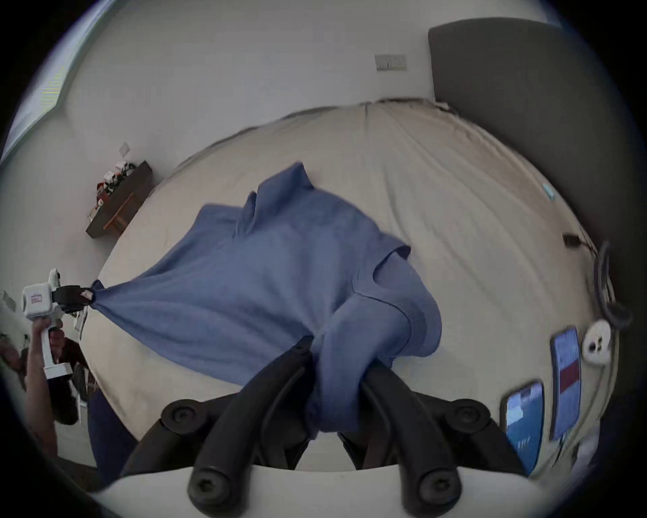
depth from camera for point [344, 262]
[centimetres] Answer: 22.6 cm
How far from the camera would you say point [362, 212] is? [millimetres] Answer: 307 mm
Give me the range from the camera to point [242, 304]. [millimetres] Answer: 234 mm
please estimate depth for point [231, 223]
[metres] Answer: 0.371 m
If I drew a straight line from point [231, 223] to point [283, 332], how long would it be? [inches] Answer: 10.9 in
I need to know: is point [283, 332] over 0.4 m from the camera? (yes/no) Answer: no
